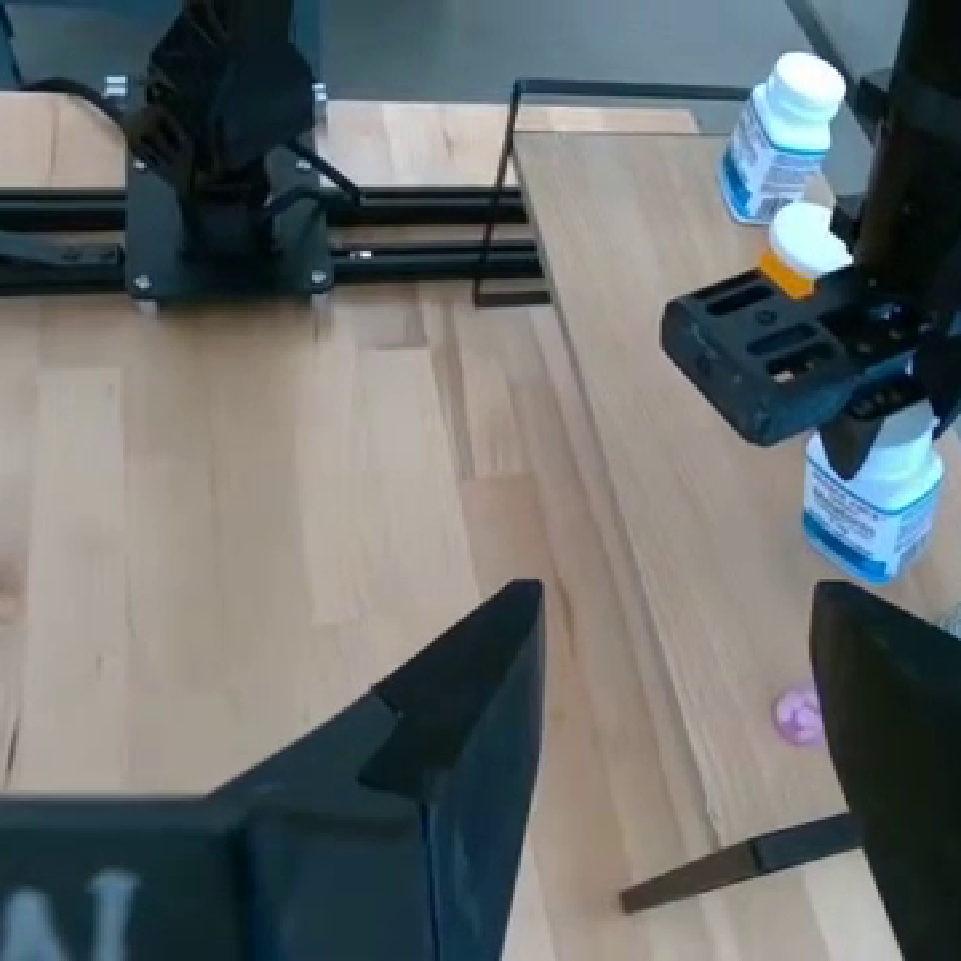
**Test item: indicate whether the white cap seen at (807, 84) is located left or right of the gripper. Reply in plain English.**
To bring the tool in line with the white cap seen at (807, 84), nudge it right.

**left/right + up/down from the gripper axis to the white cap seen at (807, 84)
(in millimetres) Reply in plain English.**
In the gripper's frame, pointing the fingers straight at the white cap seen at (807, 84) calls for a shift of 104 millimetres right and 90 millimetres up.

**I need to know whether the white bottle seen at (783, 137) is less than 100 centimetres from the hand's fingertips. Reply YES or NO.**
YES

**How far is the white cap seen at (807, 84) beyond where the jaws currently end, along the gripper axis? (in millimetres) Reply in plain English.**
The approach depth from the fingertips to the white cap seen at (807, 84) is about 401 millimetres.

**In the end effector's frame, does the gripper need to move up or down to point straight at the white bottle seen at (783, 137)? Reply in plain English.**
In the gripper frame, the vertical direction toward the white bottle seen at (783, 137) is up.

